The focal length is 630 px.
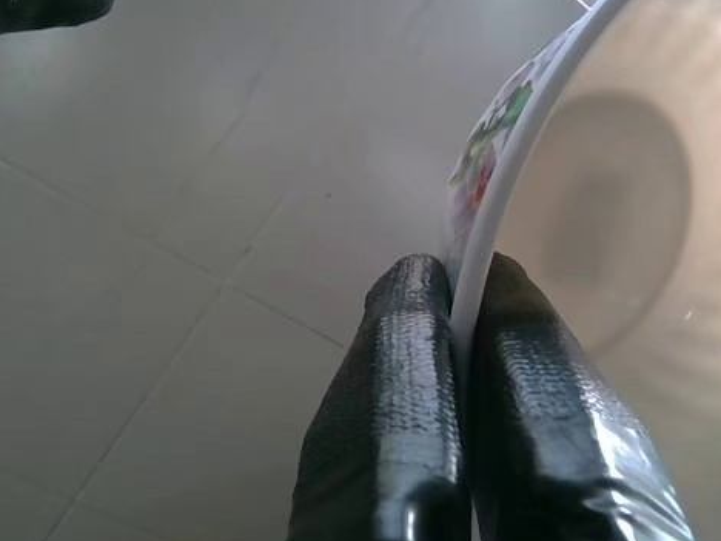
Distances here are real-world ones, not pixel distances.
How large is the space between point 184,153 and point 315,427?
306 mm

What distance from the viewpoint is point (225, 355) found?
0.417 metres

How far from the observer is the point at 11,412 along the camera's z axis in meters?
0.452

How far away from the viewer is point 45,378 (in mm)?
436

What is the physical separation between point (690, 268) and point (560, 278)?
36 mm

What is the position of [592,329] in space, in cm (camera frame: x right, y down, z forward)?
(6.1, 1.5, 16.1)

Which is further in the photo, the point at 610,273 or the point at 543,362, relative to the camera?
the point at 610,273

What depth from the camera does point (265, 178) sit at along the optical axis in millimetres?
350

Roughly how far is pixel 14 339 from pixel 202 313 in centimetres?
12.8

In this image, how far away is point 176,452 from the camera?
0.467 metres

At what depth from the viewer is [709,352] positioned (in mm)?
157

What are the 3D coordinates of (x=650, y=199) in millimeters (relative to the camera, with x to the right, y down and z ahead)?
(74, -18, 155)

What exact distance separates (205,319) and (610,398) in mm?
364

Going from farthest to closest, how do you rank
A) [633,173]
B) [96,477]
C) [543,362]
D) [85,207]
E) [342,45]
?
1. [96,477]
2. [85,207]
3. [342,45]
4. [633,173]
5. [543,362]

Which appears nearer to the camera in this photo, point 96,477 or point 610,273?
point 610,273

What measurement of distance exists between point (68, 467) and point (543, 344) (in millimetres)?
494

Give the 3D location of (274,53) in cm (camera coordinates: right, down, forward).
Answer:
(-4.3, -11.0, 31.2)

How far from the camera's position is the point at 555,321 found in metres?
0.069

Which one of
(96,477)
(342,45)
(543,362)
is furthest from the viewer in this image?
(96,477)

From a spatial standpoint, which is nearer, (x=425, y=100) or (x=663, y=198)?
(x=663, y=198)

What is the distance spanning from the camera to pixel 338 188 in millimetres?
350

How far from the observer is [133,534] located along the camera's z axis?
1.684ft
